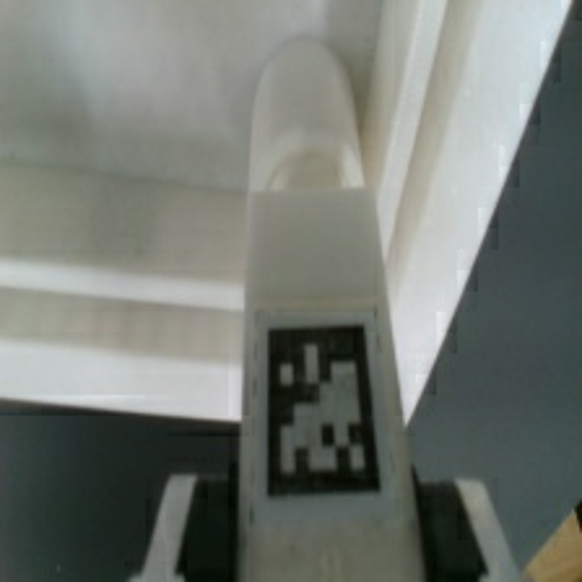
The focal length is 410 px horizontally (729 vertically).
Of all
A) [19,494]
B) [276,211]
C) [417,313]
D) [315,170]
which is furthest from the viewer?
[19,494]

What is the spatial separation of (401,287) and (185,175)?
7.7 centimetres

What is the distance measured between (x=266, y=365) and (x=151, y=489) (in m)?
0.190

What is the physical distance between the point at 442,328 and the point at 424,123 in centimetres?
4.8

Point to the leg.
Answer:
(318, 287)

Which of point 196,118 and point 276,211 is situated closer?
point 276,211

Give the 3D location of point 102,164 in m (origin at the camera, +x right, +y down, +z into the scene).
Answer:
(-0.066, -0.024, 0.142)

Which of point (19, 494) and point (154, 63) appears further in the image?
point (19, 494)

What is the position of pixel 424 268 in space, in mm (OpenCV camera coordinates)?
(40, -3, 127)

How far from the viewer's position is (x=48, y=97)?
5.12 inches

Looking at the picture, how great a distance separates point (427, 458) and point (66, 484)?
206 millimetres

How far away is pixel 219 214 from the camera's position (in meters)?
0.145

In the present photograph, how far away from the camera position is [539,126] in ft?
0.463

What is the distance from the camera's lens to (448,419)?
0.713 ft

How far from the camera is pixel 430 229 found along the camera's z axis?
120 millimetres

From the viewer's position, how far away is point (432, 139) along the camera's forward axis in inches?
4.27

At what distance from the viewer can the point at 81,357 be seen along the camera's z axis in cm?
14.2

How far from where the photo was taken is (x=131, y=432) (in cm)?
21.5
